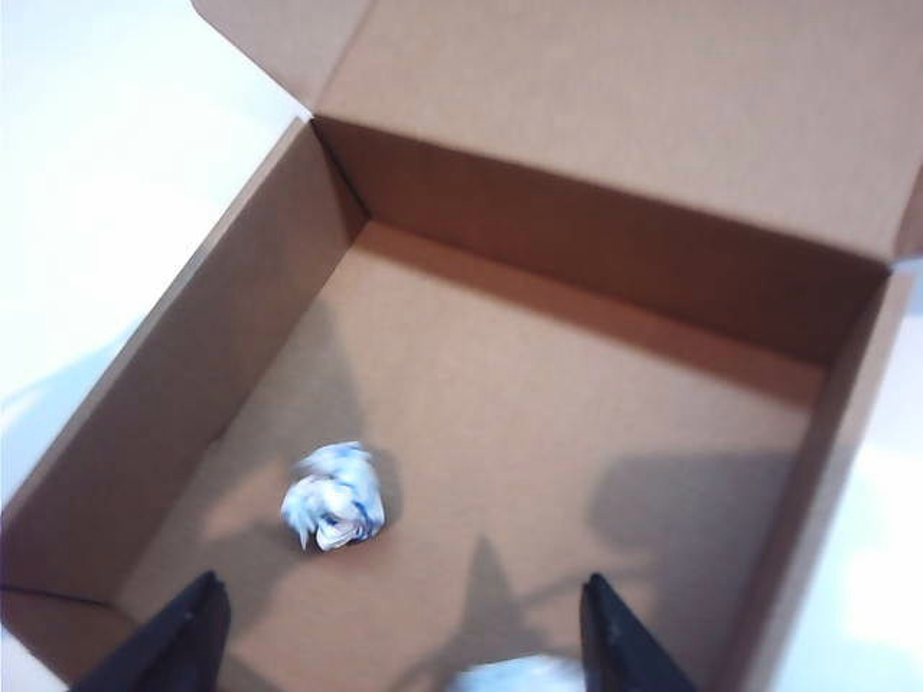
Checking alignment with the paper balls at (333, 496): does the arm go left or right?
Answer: Left.
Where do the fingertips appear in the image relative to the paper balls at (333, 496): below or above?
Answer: Below.
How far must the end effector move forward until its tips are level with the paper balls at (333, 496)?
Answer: 97 millimetres.
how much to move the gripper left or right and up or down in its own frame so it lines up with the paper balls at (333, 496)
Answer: Left: 38 millimetres; down: 76 millimetres.
